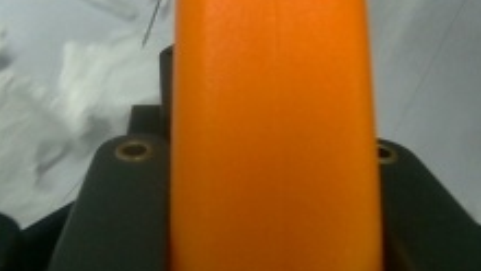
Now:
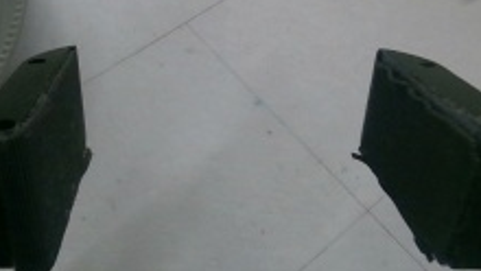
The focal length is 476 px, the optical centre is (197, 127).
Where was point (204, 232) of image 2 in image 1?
out of view
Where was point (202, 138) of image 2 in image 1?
out of view
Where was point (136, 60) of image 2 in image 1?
out of view
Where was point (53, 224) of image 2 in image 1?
on the gripper
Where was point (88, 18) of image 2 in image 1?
out of view
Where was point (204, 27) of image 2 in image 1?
out of view
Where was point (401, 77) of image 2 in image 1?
on the gripper
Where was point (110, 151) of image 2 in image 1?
out of view
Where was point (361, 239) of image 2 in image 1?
out of view
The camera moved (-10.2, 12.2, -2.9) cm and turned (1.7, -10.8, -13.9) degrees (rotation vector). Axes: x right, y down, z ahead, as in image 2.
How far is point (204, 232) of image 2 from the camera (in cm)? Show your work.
In image 1: out of view, so can't triangulate
Depth by eye ~ 14.4 cm
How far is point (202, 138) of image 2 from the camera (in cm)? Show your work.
In image 1: out of view, so can't triangulate
Depth by eye ~ 15.9 cm
